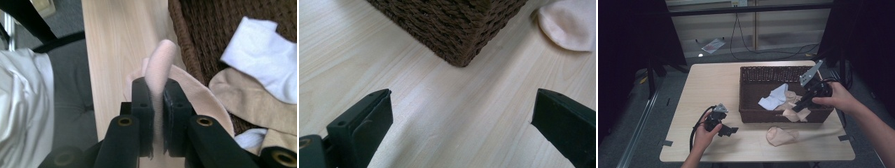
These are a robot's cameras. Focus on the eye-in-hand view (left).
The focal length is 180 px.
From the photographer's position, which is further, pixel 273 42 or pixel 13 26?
pixel 13 26

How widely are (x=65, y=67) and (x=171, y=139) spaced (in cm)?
40.2

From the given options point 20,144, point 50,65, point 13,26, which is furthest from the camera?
point 13,26

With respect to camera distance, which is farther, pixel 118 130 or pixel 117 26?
pixel 117 26

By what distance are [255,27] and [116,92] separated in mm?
230

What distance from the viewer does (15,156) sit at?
1.060 feet

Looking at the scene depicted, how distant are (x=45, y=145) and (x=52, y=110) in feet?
0.23

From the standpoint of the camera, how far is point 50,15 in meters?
1.24

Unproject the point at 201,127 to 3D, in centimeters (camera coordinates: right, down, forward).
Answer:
(1.9, 1.6, 6.8)

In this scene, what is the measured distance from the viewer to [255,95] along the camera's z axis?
0.822ft

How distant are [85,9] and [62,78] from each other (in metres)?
0.17

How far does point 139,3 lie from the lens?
0.34 m

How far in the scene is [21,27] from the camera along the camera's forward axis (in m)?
1.30

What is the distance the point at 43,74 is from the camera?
0.40 metres

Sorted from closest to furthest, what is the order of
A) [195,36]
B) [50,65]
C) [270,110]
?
1. [270,110]
2. [195,36]
3. [50,65]

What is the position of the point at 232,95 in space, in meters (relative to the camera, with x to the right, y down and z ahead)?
(0.113, 0.015, 0.256)

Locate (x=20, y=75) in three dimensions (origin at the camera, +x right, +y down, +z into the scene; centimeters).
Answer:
(-25.3, -1.7, 34.5)

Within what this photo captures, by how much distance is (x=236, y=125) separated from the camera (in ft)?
0.83

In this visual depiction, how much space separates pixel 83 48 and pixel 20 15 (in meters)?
0.23

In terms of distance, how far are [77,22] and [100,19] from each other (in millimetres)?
949

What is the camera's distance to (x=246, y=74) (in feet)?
0.84

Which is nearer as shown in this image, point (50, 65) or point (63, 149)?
point (63, 149)

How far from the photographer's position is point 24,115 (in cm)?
32.7
